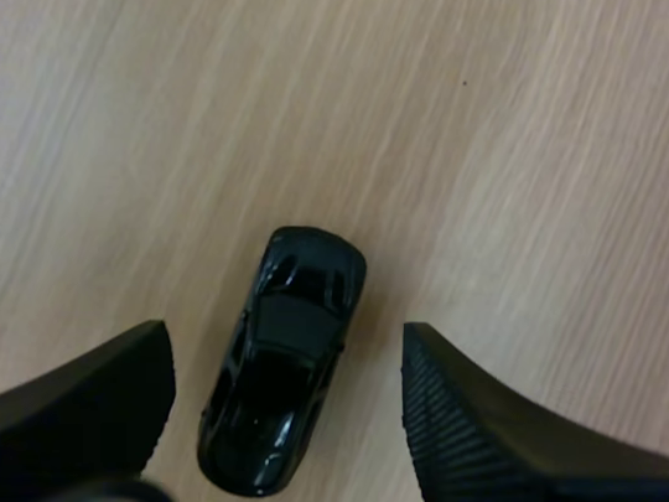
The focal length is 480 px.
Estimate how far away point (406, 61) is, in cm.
14.1
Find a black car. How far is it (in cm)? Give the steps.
Position in the image: (283, 383)
Opposite edges: (230, 343), (329, 382)
Size in the image = √((329 − 230)² + (382 − 343)²) = 106 px
True size ≈ 2.7 cm
Depth = focal length × true size / size in the image = 480 × 2.7 / 106 = 12.2 cm
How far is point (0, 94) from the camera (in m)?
0.131
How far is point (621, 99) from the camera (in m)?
0.146
